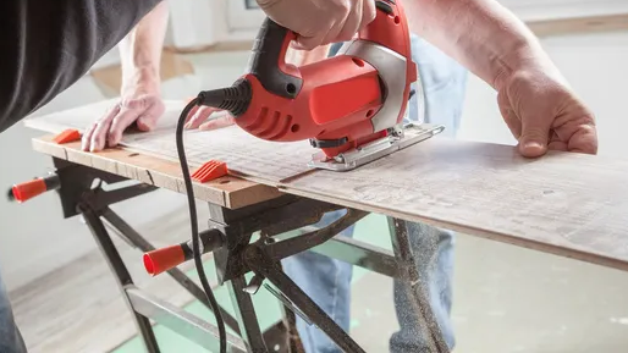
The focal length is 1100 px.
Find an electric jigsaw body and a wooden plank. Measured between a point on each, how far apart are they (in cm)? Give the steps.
Electric jigsaw body: pixel (334, 89), depth ~ 127.0 cm
Wooden plank: pixel (160, 174), depth ~ 134.0 cm
Gap across the image ~ 23.6 cm
Depth gap = 134.0 - 127.0 = 7.0 cm
Straight-line distance = sqrt(gap across the image**2 + depth gap**2) = sqrt(23.6**2 + 7.0**2) = 24.6 cm
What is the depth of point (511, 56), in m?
1.368
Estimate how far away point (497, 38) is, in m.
1.384
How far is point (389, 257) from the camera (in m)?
1.461
